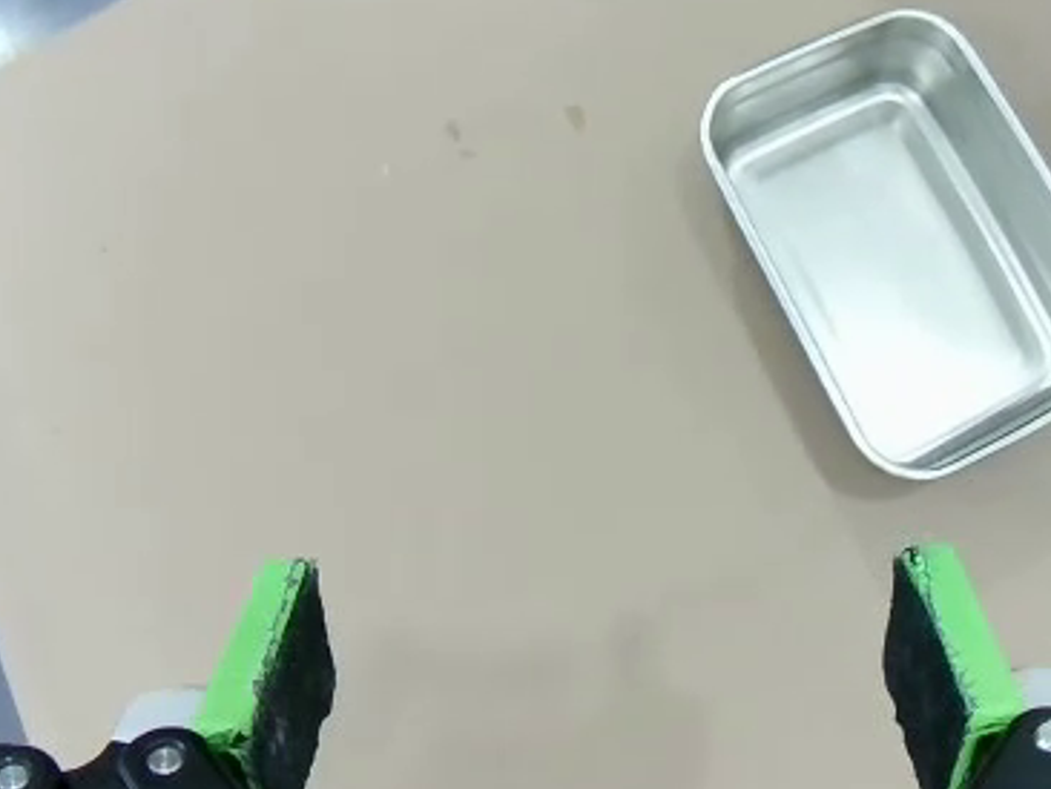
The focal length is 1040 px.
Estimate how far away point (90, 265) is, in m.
0.498
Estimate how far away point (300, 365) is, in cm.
47.2
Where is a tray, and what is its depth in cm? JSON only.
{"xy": [928, 262], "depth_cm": 45.4}
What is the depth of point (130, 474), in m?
0.467
